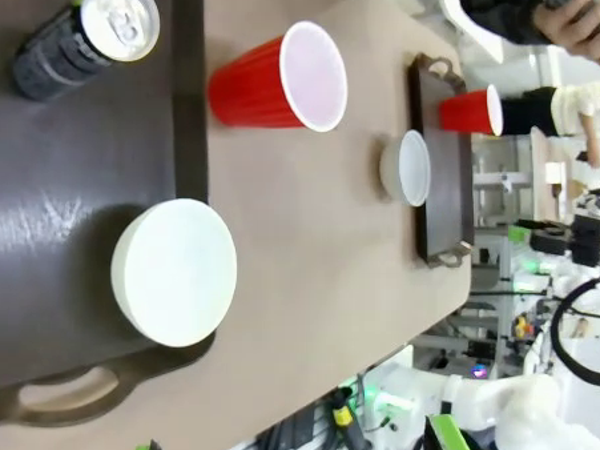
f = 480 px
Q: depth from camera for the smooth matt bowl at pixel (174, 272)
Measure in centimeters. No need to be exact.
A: 37 cm
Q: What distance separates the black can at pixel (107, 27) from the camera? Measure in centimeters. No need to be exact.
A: 24 cm
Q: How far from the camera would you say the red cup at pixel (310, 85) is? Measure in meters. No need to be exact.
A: 0.45 m
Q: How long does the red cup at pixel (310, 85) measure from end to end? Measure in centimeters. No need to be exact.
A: 13 cm
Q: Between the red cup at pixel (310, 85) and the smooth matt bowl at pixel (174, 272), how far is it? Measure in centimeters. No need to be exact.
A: 22 cm
